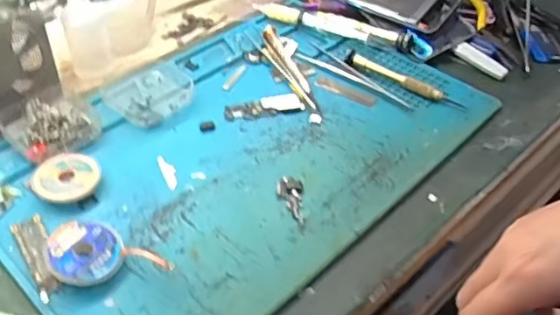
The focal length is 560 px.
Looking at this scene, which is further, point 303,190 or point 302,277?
point 303,190

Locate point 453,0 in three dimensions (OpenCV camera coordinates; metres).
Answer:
(0.172, -0.155, 0.553)

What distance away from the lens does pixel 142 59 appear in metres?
0.521

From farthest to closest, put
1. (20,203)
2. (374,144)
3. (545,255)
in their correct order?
(374,144) → (20,203) → (545,255)

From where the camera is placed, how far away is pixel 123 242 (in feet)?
1.195

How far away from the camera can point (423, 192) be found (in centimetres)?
40.3

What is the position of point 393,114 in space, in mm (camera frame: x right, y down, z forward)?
(94, -36, 463)

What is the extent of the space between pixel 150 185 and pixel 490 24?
37.7cm

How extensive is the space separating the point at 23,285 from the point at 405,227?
9.72 inches

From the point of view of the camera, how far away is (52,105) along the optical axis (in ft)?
1.476

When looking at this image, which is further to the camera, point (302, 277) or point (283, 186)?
point (283, 186)

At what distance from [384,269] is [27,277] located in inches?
8.71

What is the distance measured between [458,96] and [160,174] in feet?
0.848

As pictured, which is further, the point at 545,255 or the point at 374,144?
the point at 374,144

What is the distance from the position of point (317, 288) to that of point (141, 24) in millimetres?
352

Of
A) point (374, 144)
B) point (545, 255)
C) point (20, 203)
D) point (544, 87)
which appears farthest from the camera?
point (544, 87)

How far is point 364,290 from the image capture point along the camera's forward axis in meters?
0.342

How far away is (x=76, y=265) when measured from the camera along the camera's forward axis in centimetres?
33.6

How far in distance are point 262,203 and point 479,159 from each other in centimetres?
17.4

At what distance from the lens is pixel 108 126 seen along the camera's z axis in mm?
437

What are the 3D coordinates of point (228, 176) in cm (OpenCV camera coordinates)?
(-3.8, 1.4, 41.1)

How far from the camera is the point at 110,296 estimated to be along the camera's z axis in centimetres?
33.4

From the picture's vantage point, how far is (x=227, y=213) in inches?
15.15
